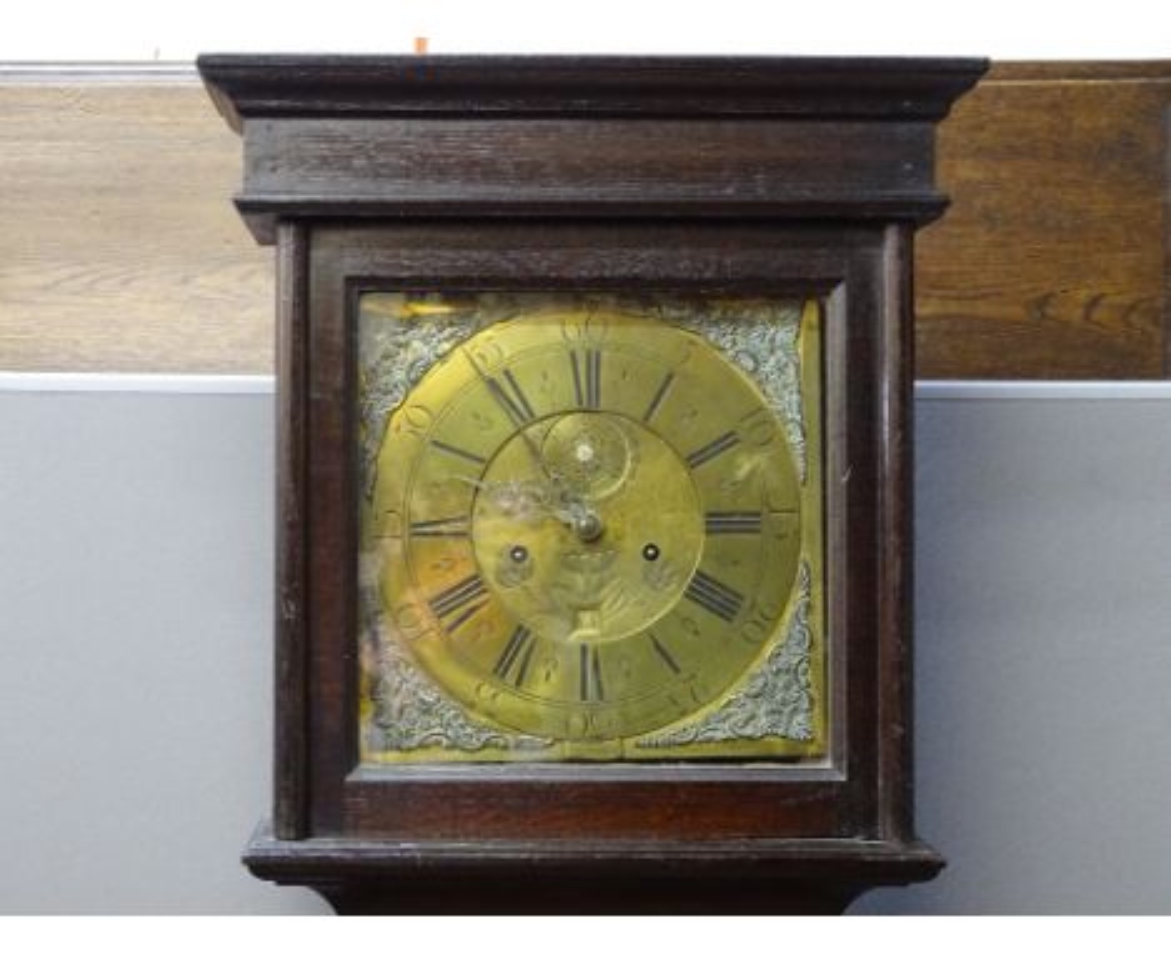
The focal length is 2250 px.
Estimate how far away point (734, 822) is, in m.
1.412
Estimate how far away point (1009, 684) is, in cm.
161.1
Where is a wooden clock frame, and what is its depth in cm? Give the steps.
Position in the image: (591, 228)
Opposite edges: (591, 63), (599, 904)
Size in the image = sqrt((599 - 591)^2 + (904 - 63)^2) = 841 px
True size ≈ 52.5 cm
Depth = focal length * true size / size in the image = 2250 * 52.5 / 841 = 140.5 cm
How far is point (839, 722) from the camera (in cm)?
141.6
